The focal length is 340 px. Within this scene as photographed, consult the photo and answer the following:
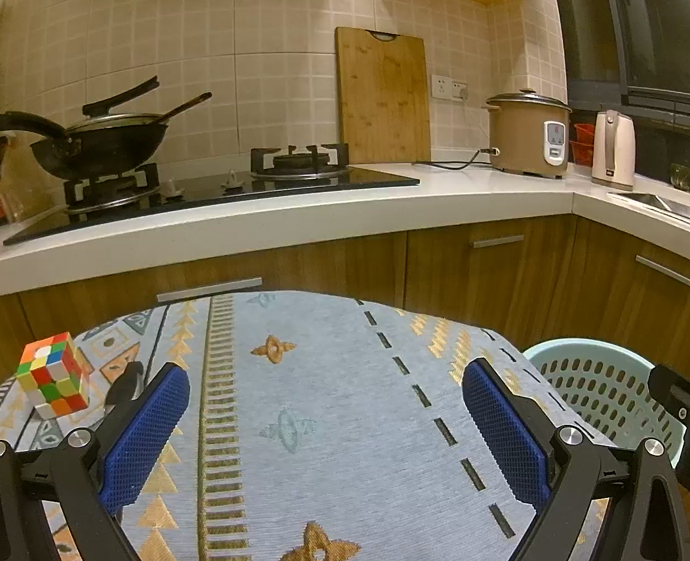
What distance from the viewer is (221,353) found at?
0.319 m

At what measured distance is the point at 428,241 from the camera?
0.539 metres

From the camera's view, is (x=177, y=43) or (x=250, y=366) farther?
(x=177, y=43)

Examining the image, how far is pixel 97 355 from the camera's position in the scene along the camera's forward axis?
304mm

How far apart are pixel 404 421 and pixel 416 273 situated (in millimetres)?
346

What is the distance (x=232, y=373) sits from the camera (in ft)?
0.958

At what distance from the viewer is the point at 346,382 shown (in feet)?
0.919

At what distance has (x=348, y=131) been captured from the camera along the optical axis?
96.6 cm

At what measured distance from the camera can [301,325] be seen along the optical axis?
1.174ft

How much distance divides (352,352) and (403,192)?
11.75 inches

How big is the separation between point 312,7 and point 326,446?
43.44 inches

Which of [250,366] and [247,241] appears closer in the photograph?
[250,366]

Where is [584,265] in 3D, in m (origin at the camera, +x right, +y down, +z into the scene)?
(0.552, -0.030, 0.653)

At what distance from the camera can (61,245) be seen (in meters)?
0.319

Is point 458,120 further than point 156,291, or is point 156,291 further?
point 458,120

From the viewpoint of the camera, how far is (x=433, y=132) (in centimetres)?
109.7

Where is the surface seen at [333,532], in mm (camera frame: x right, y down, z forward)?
(-4, 145, 159)

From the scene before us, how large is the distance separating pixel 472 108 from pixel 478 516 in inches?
51.27

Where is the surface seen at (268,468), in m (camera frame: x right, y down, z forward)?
(-0.050, 0.127, 0.203)

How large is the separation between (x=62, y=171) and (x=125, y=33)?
528mm

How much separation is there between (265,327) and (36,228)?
445 millimetres

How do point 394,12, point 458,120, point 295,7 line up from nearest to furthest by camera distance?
point 295,7 → point 394,12 → point 458,120

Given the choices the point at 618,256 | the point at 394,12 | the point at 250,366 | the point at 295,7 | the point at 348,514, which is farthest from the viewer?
the point at 394,12
